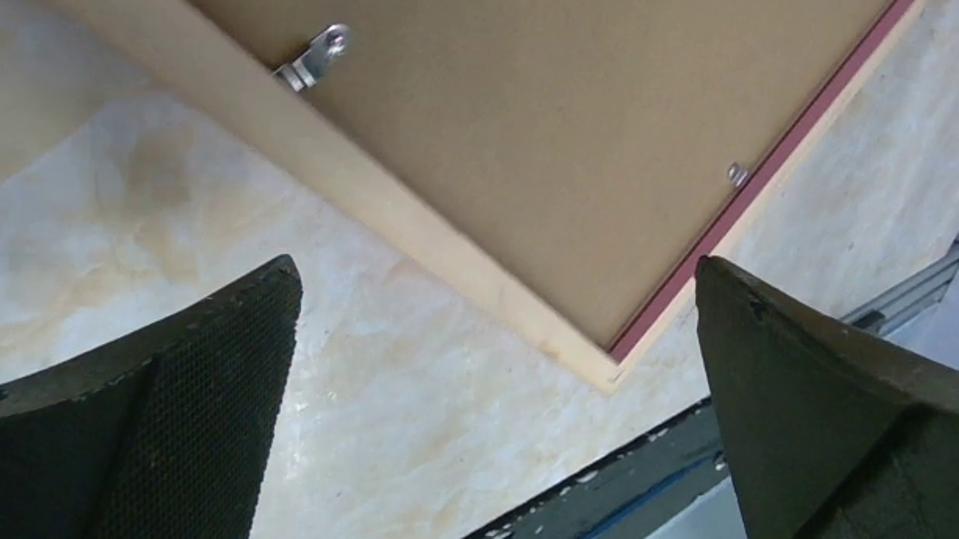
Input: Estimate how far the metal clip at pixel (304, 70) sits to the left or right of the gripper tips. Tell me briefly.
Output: It comes to 4.7 cm left.
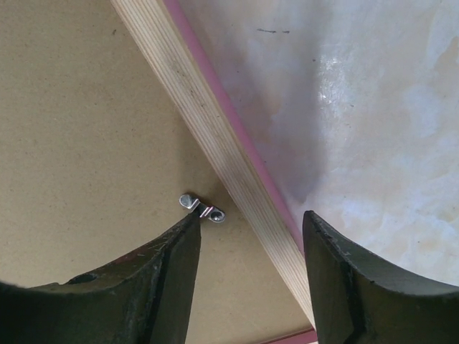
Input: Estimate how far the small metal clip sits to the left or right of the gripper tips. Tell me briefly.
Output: It comes to 2.9 cm left.
